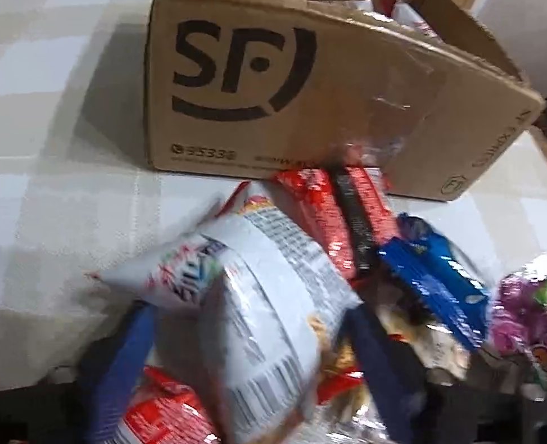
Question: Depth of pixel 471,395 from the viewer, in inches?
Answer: 2.7 inches

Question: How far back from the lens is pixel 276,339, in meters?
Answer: 0.117 meters

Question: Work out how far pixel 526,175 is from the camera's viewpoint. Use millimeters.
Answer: 317 millimeters

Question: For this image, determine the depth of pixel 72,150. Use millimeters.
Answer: 190 millimeters

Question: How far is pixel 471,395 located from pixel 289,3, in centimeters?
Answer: 13.9 centimeters

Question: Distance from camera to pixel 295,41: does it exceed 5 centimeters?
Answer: yes

